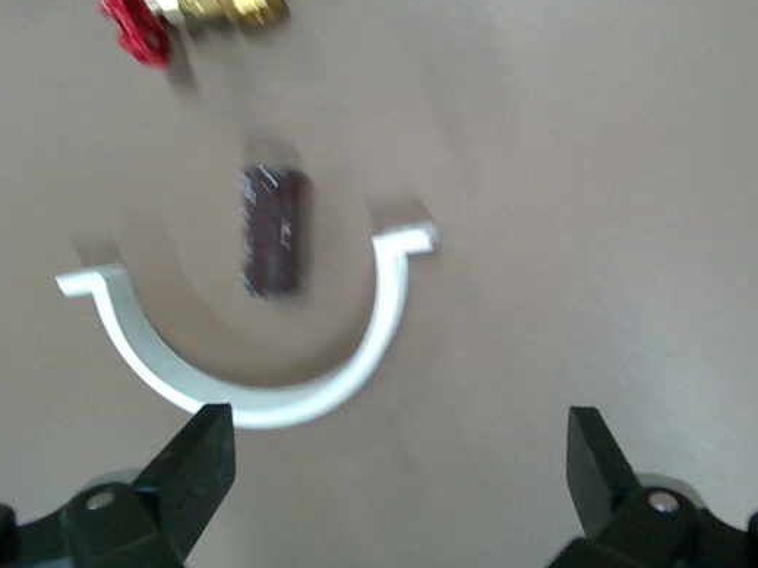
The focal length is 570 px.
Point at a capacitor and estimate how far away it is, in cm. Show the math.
Pixel: (272, 230)
Opposite edges: (275, 163), (275, 297)
Apparent span = 297 - 163 = 134 px
True span ≈ 6.7 cm
Distance = focal length · true span / apparent span = 570 · 6.7 / 134 = 28.5 cm
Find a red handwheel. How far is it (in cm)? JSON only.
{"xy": [151, 37], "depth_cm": 25.9}
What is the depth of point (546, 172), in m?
0.28
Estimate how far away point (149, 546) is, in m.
0.09
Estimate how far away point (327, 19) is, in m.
0.28
